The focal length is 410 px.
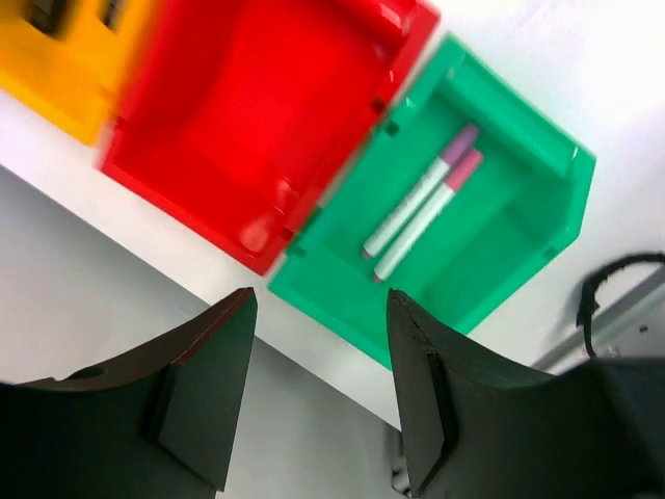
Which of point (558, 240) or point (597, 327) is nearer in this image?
point (558, 240)

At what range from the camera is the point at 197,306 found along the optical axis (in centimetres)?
41.3

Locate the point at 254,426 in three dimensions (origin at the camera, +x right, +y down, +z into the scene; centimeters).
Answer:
(-8.1, 17.4, 40.0)

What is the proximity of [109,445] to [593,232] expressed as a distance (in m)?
0.327

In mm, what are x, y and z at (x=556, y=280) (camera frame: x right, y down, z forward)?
(171, 23, 314)

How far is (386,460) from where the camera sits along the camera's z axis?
1.514 feet

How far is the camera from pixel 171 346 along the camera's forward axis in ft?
0.299

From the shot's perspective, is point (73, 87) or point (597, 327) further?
point (597, 327)

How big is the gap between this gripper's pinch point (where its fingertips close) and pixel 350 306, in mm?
137

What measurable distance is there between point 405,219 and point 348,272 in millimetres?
61

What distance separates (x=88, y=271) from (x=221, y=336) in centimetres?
36.5

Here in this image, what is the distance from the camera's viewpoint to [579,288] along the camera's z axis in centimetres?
31.4

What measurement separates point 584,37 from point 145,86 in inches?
10.22

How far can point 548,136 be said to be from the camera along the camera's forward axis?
0.785 feet

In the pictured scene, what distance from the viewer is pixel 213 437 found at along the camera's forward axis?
0.336ft

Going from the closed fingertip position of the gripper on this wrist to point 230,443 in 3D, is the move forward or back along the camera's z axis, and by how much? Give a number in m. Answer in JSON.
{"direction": "back", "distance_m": 0.031}

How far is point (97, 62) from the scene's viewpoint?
286 mm

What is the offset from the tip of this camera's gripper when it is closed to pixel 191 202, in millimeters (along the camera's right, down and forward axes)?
(-85, -49, 107)

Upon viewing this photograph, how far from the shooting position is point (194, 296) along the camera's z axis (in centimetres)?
41.2

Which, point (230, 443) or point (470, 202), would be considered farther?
point (470, 202)

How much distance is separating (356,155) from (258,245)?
87mm

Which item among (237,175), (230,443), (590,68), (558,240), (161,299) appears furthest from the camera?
(161,299)

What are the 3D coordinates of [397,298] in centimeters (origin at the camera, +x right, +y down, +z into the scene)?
(2.0, 1.6, 13.2)

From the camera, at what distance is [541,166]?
0.246 meters

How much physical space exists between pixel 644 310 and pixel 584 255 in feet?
0.214

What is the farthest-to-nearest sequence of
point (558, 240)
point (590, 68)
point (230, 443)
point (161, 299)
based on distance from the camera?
point (161, 299), point (590, 68), point (558, 240), point (230, 443)

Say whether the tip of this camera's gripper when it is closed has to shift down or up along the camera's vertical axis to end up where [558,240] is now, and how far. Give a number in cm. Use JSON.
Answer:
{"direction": "up", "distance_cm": 2.4}
